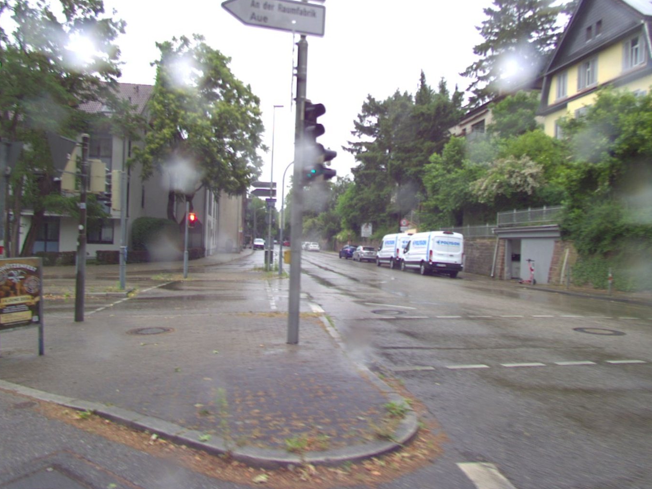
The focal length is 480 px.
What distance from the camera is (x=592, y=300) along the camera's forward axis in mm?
17030

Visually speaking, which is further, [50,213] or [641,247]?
[50,213]

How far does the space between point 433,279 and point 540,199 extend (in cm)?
880

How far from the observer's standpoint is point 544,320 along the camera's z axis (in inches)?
392

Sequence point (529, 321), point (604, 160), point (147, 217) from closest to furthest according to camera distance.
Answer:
point (529, 321) → point (604, 160) → point (147, 217)

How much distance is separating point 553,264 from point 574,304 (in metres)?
2.31

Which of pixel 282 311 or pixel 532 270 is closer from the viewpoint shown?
pixel 282 311

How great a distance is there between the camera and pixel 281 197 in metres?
22.9

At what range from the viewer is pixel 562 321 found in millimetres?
9751

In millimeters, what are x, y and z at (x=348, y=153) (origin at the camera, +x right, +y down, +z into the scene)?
(2660, -10571, 57373)

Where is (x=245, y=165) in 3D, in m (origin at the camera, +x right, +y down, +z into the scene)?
(-6.21, -5.81, 36.32)

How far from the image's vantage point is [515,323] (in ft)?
31.2

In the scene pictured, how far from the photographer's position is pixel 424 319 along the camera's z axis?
9837mm

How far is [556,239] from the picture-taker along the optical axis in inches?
896

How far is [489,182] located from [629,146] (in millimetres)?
9530

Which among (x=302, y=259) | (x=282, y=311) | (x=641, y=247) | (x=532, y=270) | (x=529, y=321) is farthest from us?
(x=532, y=270)

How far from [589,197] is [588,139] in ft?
8.35

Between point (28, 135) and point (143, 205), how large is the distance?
12.1 metres

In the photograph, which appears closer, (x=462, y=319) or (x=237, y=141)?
(x=462, y=319)

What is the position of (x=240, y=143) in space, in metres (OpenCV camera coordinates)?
(-5.63, -6.42, 31.09)

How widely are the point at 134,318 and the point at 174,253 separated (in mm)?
23536

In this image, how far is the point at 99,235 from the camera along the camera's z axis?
31.0 meters

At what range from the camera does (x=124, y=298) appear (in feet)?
43.0
